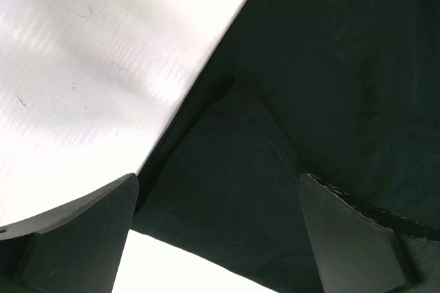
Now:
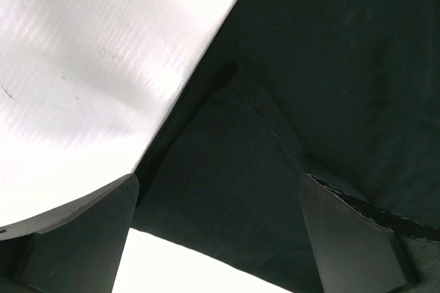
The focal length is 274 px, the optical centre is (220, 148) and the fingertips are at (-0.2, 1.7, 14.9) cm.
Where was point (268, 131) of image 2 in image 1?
[263, 139]
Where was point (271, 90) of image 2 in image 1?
[266, 101]
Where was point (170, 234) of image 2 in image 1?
[169, 237]
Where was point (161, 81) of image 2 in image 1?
[164, 92]
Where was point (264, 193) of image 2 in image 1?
[260, 199]
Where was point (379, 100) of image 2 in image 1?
[368, 111]
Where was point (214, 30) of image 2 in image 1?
[213, 46]
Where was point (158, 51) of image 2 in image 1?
[161, 64]
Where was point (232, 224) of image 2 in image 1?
[229, 228]
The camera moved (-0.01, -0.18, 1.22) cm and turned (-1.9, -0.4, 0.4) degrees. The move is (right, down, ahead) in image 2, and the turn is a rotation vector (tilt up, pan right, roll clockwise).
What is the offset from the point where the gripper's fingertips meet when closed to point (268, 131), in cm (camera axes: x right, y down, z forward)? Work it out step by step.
In image 1: (263, 139)
Lens distortion: small
Without the rotation = (263, 139) rotated by (1.9, 0.4, -0.4) degrees = (265, 130)
Shift in x = 265 - 268 = -3 px, too small to triangulate
Estimated depth ~ 20.8 cm
Right of the camera = (x - centre x) * depth / focal length = (268 - 220) * 20.8 / 274 = 3.6 cm
Down from the camera = (y - centre y) * depth / focal length = (131 - 148) * 20.8 / 274 = -1.3 cm
From the fingertips = (right, down, depth) - fingertips = (3.6, -1.3, 20.8) - (-0.2, 1.7, 14.9) = (3.8, -3.0, 5.9) cm
Would the fingertips close on that exact spot? no
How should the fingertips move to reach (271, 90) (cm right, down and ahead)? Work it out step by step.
In image 1: (266, 101)
Lens distortion: small
Without the rotation = (266, 101) rotated by (1.9, 0.4, -0.4) degrees = (268, 91)
Shift in x = 268 - 271 = -3 px, too small to triangulate
Estimated depth ~ 19.8 cm
Right of the camera = (x - centre x) * depth / focal length = (271 - 220) * 19.8 / 274 = 3.7 cm
Down from the camera = (y - centre y) * depth / focal length = (90 - 148) * 19.8 / 274 = -4.2 cm
From the fingertips = (right, down, depth) - fingertips = (3.7, -4.2, 19.8) - (-0.2, 1.7, 14.9) = (3.9, -5.9, 4.9) cm
Would the fingertips close on that exact spot? no
